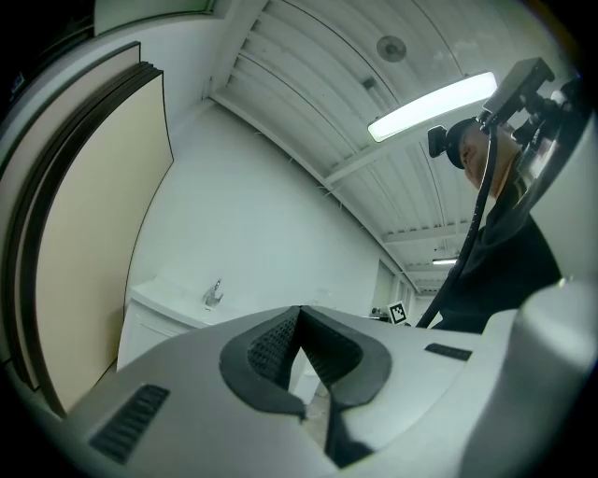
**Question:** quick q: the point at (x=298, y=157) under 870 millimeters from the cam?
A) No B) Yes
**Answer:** A

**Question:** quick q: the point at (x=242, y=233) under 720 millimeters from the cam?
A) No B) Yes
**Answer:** A

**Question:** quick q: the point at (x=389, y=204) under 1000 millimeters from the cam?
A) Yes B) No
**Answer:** B

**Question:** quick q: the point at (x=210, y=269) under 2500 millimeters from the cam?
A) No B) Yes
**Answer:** B

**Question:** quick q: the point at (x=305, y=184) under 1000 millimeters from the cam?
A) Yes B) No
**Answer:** B

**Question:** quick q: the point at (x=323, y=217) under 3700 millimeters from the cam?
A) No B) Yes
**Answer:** B

